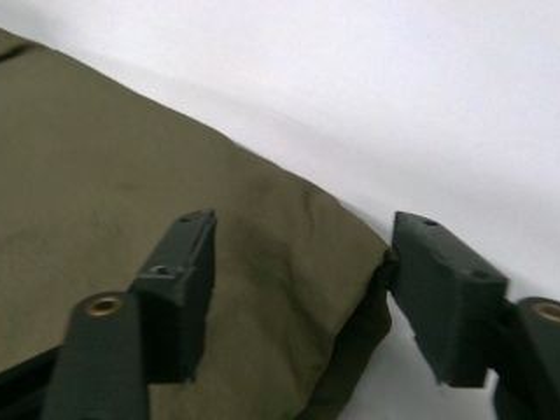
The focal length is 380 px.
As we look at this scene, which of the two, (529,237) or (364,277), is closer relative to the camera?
(364,277)

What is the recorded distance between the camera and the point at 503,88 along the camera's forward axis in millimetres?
161

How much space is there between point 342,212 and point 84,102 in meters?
0.141

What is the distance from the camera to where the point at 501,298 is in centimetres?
6.8

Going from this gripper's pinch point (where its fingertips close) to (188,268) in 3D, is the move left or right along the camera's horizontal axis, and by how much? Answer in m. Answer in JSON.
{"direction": "left", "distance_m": 0.022}

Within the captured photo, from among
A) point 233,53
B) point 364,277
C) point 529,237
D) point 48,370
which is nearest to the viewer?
point 48,370

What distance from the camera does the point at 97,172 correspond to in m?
0.160

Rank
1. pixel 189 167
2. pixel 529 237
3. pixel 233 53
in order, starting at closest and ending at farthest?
1. pixel 529 237
2. pixel 189 167
3. pixel 233 53

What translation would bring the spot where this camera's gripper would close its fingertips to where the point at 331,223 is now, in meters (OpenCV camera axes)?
(0.011, -0.003, 0.002)

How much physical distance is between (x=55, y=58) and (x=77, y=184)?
3.47 inches

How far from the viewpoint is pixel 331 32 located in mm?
190

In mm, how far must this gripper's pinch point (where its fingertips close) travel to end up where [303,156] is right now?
55

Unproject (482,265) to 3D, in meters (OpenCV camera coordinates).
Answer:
(0.038, 0.010, 0.073)

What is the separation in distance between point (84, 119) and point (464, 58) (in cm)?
17.5

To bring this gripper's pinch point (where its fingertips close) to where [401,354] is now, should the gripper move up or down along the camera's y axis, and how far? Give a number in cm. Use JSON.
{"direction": "down", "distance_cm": 3.4}

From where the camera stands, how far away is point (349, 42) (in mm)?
185

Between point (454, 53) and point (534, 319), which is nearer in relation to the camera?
point (534, 319)

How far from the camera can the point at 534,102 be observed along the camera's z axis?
155mm

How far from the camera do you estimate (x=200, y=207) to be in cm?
14.1

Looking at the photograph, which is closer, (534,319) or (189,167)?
(534,319)

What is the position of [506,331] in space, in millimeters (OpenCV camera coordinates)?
(39, 21, 67)

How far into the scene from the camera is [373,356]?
0.099 m

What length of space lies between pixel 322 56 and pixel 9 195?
0.507 feet

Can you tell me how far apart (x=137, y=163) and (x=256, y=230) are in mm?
68

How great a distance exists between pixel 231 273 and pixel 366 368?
4.8 centimetres

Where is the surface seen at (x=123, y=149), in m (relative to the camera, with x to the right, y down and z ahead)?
(-0.069, -0.027, 0.165)

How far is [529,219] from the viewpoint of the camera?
0.133m
